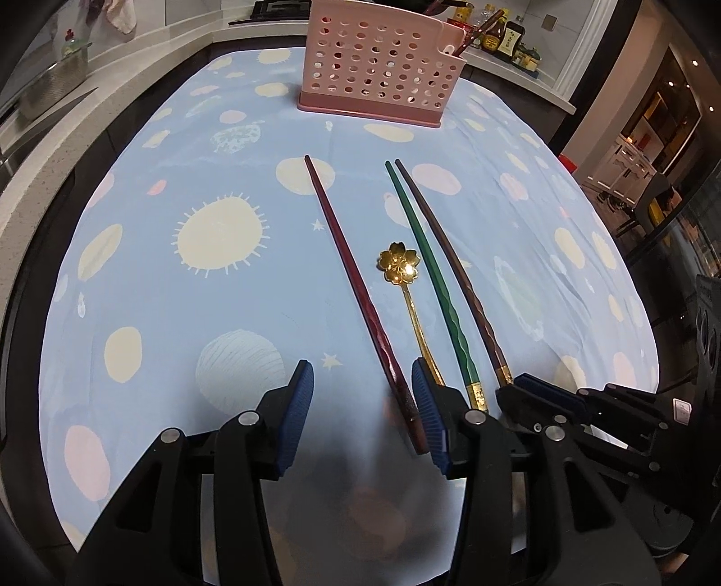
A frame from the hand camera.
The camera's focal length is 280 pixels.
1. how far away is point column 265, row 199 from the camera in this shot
18.8 cm.
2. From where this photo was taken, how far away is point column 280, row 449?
7.0 cm.
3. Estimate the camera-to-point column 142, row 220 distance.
15.8 cm.
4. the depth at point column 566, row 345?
17.7 cm.
